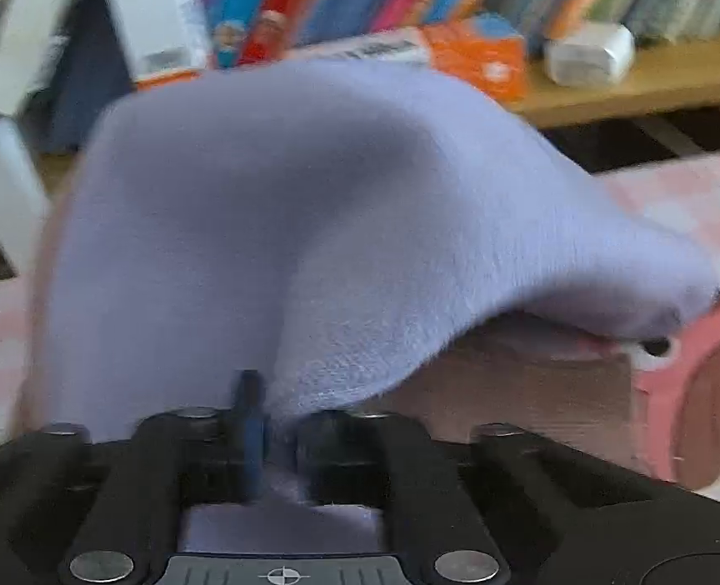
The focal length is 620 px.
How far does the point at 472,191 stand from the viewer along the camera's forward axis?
138 mm

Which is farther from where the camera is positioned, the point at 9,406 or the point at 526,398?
the point at 9,406

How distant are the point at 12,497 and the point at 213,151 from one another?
5.41 inches

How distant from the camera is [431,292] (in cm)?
13.1

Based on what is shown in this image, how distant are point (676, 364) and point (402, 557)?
8.21 inches

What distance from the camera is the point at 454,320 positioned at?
13.0 cm

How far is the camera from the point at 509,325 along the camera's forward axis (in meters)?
0.254

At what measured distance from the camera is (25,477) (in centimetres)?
7.3

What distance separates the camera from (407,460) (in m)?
0.089

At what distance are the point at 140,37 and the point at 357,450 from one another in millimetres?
300

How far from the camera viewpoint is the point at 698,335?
241 millimetres

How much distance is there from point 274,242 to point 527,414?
0.112 m

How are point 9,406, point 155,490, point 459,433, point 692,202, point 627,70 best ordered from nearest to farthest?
point 155,490
point 459,433
point 9,406
point 692,202
point 627,70

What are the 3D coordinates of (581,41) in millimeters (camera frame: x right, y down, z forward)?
(140, -150, 346)

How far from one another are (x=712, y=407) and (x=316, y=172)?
0.175 metres

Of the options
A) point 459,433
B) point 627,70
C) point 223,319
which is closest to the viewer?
point 223,319

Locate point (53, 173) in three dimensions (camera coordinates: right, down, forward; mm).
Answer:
(-210, -80, 388)

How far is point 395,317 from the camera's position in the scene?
128 mm

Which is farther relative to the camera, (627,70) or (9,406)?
(627,70)

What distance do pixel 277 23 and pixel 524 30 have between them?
165 millimetres

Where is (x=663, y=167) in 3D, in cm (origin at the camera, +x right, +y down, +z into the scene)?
(18.6, -7.1, 34.1)

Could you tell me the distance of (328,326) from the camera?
0.129 m

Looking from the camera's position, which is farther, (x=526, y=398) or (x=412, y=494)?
(x=526, y=398)
